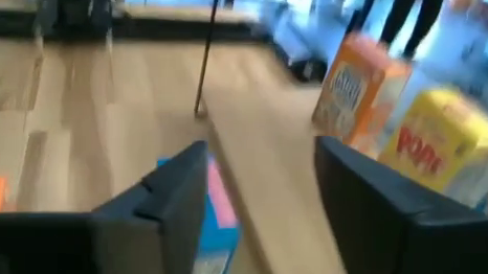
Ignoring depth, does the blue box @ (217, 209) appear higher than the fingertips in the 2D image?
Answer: No.
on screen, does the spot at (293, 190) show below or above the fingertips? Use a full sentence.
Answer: The spot at (293, 190) appears below the fingertips in the image.
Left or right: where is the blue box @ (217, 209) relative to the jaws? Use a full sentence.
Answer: To grasp the blue box @ (217, 209), the jaws have to slide left.
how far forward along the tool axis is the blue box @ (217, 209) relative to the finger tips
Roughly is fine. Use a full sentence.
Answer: Looking down the gripper's axis, the fingertips are behind the blue box @ (217, 209) by 8cm.
